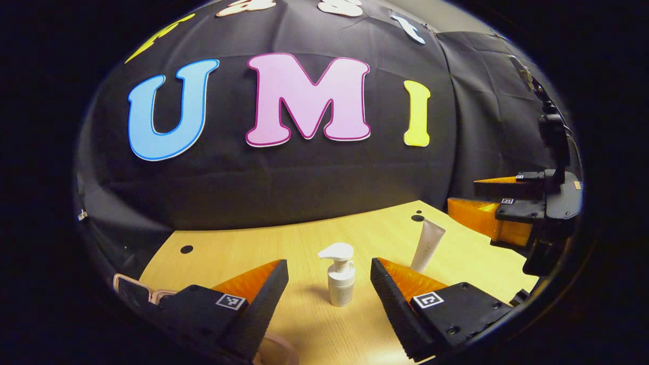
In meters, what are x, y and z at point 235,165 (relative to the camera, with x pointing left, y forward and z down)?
(0.238, 0.418, -0.051)

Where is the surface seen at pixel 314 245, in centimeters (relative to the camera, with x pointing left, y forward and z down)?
(3.1, 46.2, 20.3)

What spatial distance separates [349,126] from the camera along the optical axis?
0.468 meters

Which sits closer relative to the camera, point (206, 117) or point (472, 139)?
point (206, 117)

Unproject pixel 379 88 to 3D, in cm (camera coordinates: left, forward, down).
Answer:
(-17.2, 46.0, -34.3)

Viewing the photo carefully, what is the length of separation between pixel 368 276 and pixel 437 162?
0.611 m

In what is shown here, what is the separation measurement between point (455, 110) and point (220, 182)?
3.435 ft

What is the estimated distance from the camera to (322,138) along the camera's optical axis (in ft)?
1.513

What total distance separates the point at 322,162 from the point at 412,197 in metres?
0.436

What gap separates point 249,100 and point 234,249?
469 mm

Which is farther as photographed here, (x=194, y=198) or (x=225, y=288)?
(x=194, y=198)

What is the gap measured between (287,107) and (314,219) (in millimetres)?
399

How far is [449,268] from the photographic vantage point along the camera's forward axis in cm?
28.4

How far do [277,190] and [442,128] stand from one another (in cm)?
73.1

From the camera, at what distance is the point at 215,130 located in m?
0.361

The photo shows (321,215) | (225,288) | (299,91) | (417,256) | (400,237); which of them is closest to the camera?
(225,288)

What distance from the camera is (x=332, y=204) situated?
0.559m

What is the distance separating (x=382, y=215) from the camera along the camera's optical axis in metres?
0.599

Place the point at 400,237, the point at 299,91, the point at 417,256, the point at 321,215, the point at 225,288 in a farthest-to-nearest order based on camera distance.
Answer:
the point at 321,215
the point at 400,237
the point at 299,91
the point at 417,256
the point at 225,288

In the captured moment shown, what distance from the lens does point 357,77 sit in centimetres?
42.0

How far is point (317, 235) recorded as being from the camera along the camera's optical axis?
19.96 inches

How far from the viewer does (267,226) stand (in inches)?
21.04
